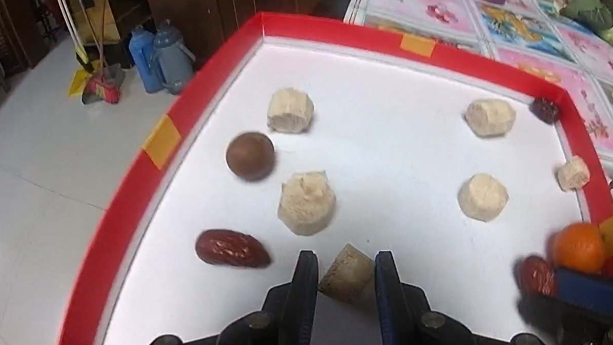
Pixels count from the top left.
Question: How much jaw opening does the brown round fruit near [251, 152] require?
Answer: Roughly 24 millimeters.

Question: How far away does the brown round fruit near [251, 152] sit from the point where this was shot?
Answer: Roughly 145 millimeters.

